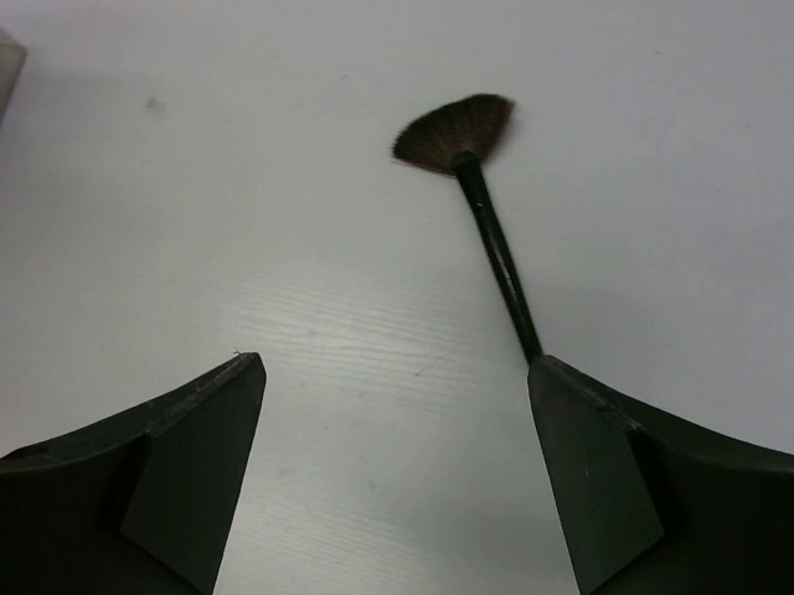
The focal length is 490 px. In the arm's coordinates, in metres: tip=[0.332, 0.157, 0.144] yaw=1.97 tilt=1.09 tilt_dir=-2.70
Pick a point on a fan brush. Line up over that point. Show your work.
Fan brush: pixel (462, 130)
Going straight down, the gripper lands at: (420, 387)
Offset right in the picture ≈ 0.030 m
Offset up in the picture ≈ 0.160 m
Picture right, in the arm's axes = (cos(yaw), sin(yaw)) = (cos(1.97), sin(1.97)) = (-0.389, 0.921)
Picture up, in the arm's axes = (-sin(yaw), cos(yaw)) = (-0.921, -0.389)
Move = offset right · picture right + offset up · picture up = 0.030 · (-0.389, 0.921) + 0.160 · (-0.921, -0.389) = (-0.159, -0.035) m
Target = tip + move = (0.332, 0.157) + (-0.159, -0.035) = (0.173, 0.122) m
Length of the move = √((-0.159)² + (-0.035)²) = 0.163 m
Already lined up (within 0.02 m)? 0.163 ≥ 0.02, so no
